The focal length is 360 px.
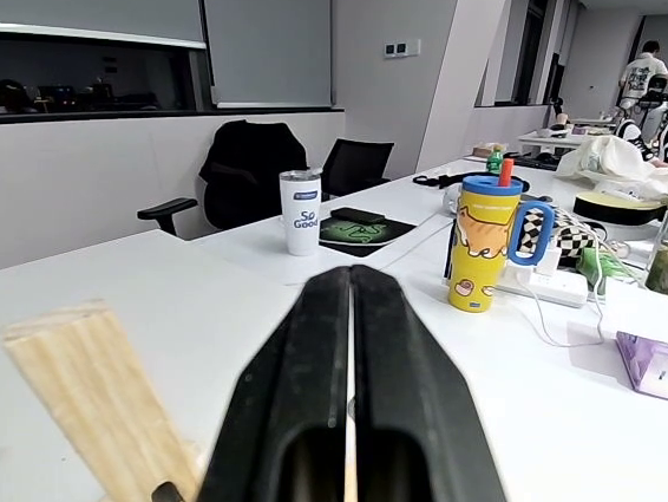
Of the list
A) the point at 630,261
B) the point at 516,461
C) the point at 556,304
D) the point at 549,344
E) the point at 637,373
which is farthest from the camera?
the point at 630,261

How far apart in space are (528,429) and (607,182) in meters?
1.214

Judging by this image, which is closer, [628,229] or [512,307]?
[512,307]

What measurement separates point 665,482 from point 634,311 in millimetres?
200

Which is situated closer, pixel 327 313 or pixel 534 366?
pixel 327 313

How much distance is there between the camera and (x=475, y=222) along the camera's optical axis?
518 millimetres

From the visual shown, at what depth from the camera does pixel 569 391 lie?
0.414 metres

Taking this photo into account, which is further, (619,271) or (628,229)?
(628,229)

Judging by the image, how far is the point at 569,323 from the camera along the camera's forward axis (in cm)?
54.3

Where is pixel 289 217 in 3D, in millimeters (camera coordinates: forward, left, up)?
(741, 91, 68)

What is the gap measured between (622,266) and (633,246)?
0.314m

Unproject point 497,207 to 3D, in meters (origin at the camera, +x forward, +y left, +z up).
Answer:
(0.498, -0.228, 0.061)

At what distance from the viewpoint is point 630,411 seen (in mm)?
385

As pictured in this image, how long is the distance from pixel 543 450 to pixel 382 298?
372mm

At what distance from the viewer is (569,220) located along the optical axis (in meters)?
0.698

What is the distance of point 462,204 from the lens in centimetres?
53.3

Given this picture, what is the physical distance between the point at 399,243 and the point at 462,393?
0.801 metres

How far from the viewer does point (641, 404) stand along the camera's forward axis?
394 mm

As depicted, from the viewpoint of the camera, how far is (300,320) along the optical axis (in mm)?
72

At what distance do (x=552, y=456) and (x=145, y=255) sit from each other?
0.761m

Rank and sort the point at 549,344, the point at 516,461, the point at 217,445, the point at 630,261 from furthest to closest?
1. the point at 630,261
2. the point at 549,344
3. the point at 516,461
4. the point at 217,445

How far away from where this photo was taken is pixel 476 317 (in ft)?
1.837

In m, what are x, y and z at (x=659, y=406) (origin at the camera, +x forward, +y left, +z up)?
(0.390, -0.368, -0.177)
